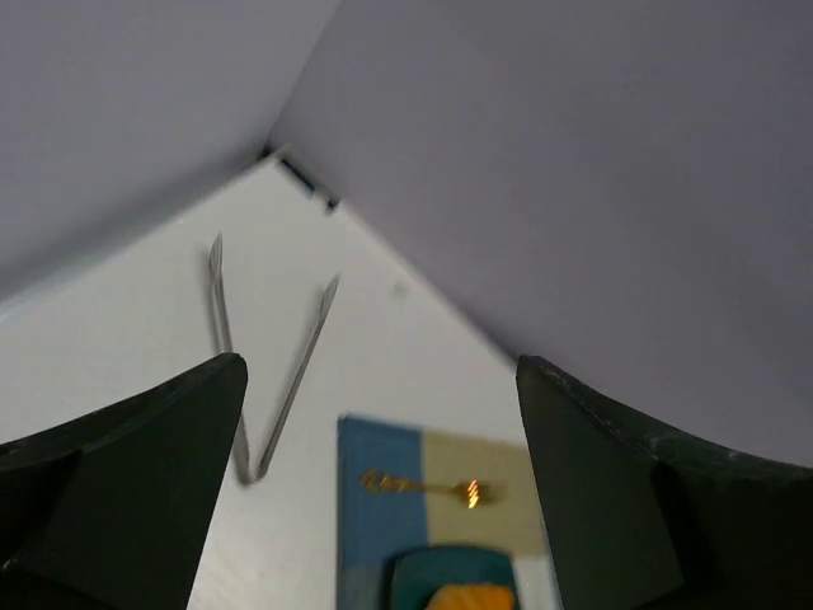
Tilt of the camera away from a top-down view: 48 degrees
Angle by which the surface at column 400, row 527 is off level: 1 degree
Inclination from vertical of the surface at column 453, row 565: 88 degrees
